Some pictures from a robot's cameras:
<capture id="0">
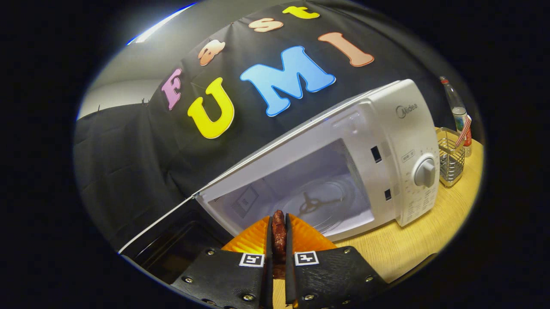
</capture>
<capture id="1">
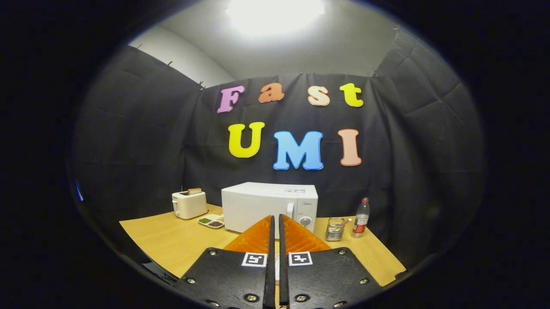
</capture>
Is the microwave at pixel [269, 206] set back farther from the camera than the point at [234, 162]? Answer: no
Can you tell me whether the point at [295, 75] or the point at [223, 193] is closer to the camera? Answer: Comparing the point at [295, 75] with the point at [223, 193], the nearer to the camera is the point at [223, 193].
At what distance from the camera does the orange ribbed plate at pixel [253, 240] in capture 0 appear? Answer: The photo places the orange ribbed plate at pixel [253, 240] in capture 0 at a depth of 3.5 in.
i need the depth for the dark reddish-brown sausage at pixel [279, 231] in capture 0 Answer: The z-distance from the camera to the dark reddish-brown sausage at pixel [279, 231] in capture 0 is 4.0 in.
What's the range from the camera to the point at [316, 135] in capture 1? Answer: The distance from the camera to the point at [316, 135] in capture 1 is 36.5 in.
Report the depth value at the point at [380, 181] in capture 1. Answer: From the lens, the point at [380, 181] in capture 1 is about 30.5 in away.
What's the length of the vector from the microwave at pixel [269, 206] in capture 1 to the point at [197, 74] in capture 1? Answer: The vector from the microwave at pixel [269, 206] in capture 1 to the point at [197, 74] in capture 1 has a length of 90.6 in.
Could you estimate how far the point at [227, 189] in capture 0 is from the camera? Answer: The estimated depth of the point at [227, 189] in capture 0 from the camera is 7.8 in.
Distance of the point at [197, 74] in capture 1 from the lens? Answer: The camera's distance to the point at [197, 74] in capture 1 comes out to 58.1 in.
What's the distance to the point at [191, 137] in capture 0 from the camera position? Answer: The z-distance from the camera to the point at [191, 137] in capture 0 is 26.5 in.
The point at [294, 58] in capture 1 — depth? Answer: From the lens, the point at [294, 58] in capture 1 is about 70.8 in away.
